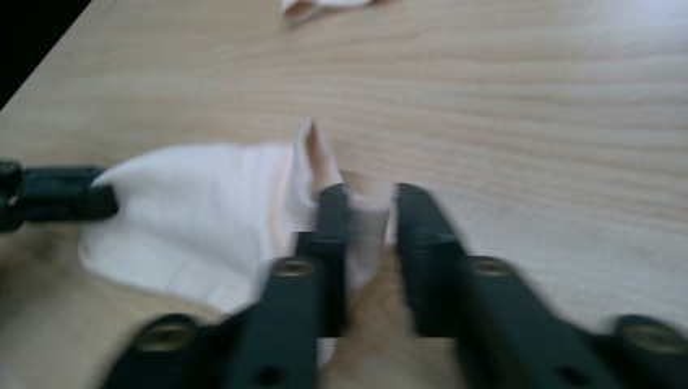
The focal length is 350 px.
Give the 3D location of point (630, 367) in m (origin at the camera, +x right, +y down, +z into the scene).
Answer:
(0.041, 0.025, 0.051)

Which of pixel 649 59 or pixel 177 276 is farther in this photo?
pixel 177 276

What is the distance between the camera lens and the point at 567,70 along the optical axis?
136 mm

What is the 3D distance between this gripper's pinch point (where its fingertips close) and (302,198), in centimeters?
3.0

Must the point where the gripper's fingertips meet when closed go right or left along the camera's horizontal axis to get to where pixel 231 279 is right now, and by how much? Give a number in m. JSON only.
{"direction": "left", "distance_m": 0.056}

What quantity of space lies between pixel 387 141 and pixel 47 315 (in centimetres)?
21.1

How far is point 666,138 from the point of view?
112 mm

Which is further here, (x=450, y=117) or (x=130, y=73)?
(x=130, y=73)

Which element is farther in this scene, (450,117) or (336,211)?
(450,117)

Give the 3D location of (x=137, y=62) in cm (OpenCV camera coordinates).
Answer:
(-17.9, -11.5, 30.4)

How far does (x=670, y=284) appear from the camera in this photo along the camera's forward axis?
0.095 meters

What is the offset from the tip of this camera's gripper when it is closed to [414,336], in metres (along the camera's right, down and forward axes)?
(0.014, 0.040, 0.003)

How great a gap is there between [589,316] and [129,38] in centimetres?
41.0

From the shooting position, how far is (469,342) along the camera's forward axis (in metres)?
0.065

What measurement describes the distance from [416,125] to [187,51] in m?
0.212

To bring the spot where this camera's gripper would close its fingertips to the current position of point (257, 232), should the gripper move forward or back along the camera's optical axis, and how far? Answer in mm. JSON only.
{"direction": "forward", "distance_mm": 28}

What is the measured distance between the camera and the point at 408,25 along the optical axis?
185 mm

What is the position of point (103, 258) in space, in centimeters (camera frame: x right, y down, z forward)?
(-13.2, 3.5, 19.2)

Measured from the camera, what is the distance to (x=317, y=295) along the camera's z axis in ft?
0.203

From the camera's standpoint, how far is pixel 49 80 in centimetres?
37.6

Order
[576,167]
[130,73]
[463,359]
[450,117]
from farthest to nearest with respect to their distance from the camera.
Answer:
[130,73] → [450,117] → [576,167] → [463,359]

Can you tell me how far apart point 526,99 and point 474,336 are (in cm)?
10.9

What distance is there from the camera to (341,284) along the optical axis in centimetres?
7.7

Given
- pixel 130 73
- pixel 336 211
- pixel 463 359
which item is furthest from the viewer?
pixel 130 73

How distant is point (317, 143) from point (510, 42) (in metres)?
0.095

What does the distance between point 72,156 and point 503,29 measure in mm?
310

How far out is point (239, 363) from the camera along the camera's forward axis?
47mm
